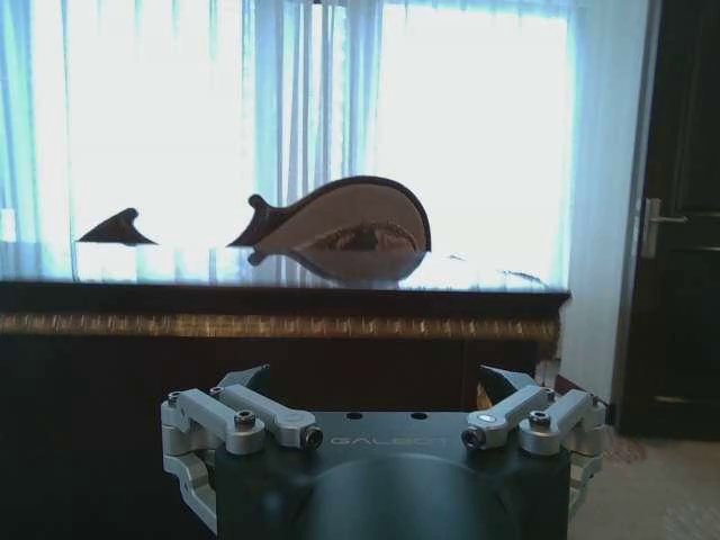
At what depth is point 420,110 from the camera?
2.62m

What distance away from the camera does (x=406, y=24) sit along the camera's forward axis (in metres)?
2.56

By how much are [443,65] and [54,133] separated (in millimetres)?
2246

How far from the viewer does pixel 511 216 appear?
2.75 m

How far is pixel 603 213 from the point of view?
2.01 meters

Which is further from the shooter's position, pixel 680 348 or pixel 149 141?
pixel 149 141

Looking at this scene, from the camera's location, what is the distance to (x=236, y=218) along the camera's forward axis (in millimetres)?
2552

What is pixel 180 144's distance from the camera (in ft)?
8.12

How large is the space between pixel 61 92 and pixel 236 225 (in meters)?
1.18

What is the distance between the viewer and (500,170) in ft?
8.89

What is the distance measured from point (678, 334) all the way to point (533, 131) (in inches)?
58.54

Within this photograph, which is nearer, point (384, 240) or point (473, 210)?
point (384, 240)

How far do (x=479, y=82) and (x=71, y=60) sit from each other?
7.597ft

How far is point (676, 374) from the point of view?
1791mm

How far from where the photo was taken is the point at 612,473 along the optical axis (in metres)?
1.55

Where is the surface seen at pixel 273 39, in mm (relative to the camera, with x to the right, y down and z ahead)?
(-467, -1326, 2480)

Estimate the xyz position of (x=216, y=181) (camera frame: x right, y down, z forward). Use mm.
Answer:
(-801, -525, 2519)

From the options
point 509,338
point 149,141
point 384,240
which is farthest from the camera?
point 149,141

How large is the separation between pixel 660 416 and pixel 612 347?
326 mm

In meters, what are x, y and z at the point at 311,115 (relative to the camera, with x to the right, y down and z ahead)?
(-0.262, -0.919, 2.554)

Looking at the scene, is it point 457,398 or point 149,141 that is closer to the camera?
point 457,398

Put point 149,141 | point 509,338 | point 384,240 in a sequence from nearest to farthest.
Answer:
point 509,338 → point 384,240 → point 149,141

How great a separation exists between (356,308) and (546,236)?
107.30 inches
